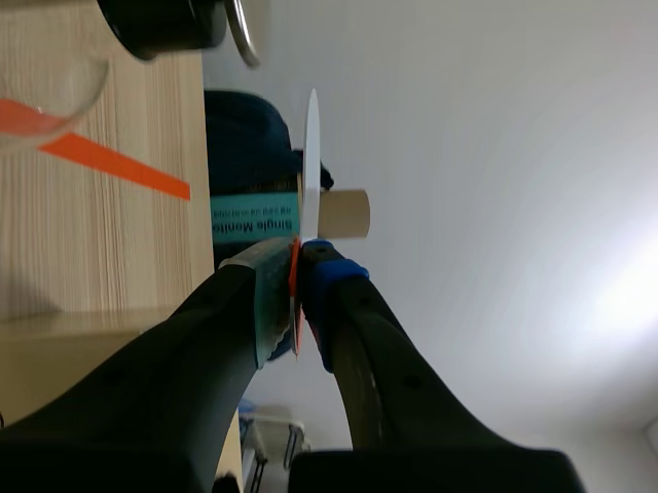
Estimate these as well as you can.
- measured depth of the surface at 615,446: 2211 mm.
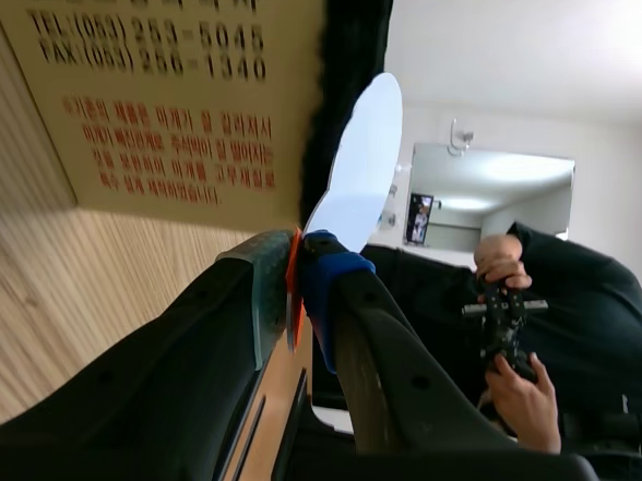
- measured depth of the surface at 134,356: 71 mm.
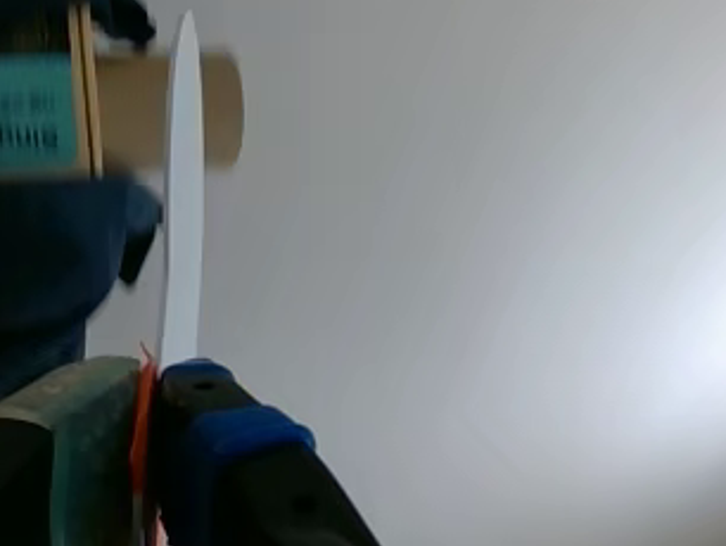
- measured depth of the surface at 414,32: 1142 mm.
